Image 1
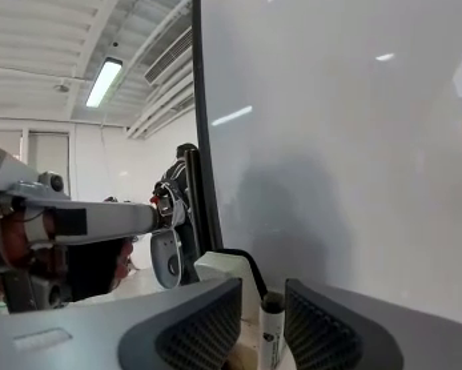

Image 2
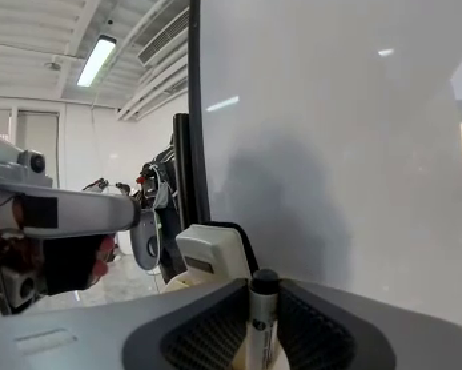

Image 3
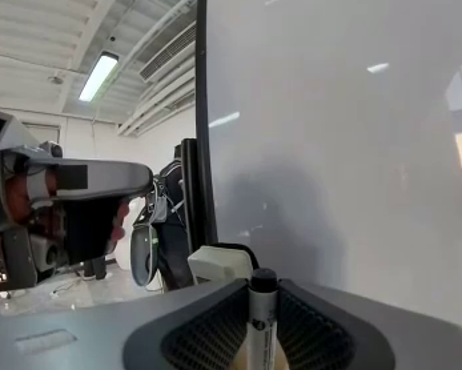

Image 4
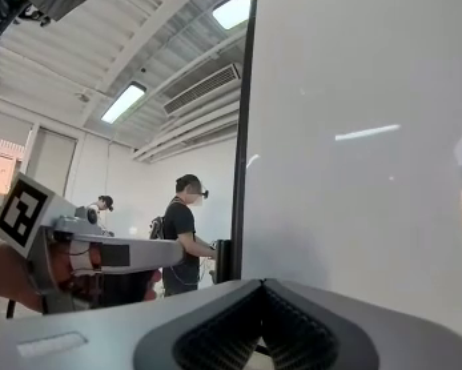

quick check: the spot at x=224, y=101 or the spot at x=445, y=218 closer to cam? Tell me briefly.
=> The spot at x=445, y=218, by the look of it.
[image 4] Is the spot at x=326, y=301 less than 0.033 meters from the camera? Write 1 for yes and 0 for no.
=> 0
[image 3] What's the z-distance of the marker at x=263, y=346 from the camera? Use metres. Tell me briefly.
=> It's roughly 0.099 meters from the lens.
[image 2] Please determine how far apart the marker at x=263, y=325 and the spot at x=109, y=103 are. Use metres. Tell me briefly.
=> About 4.706 meters apart.
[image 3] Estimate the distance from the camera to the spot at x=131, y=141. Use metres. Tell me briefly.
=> Estimated at 4.282 meters.
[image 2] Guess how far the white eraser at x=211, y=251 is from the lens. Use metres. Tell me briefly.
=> Close to 0.132 meters.
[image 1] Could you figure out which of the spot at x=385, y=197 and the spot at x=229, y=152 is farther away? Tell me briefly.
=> I think the spot at x=229, y=152.
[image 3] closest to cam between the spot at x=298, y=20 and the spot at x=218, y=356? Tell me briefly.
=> I'd say the spot at x=218, y=356.
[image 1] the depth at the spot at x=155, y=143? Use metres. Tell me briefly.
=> Around 4.142 meters.
